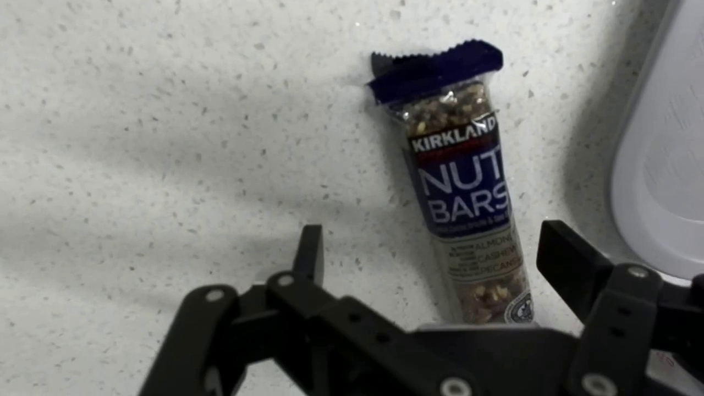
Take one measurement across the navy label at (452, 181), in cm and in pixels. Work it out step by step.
Physical span ≈ 3.3 cm
Edges: (416, 192), (502, 168)
Span in pixels = sqrt((502 - 416)^2 + (192 - 168)^2) = 89 px
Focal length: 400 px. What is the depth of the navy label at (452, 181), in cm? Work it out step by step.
Depth = focal length * physical span / span in pixels = 400 * 3.3 / 89 = 14.8 cm
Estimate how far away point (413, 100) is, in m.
0.14
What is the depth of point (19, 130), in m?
0.16
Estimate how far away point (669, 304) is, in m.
0.10
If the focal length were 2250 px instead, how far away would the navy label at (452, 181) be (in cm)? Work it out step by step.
Depth = focal length * physical span / span in pixels = 2250 * 3.3 / 89 = 83.4 cm
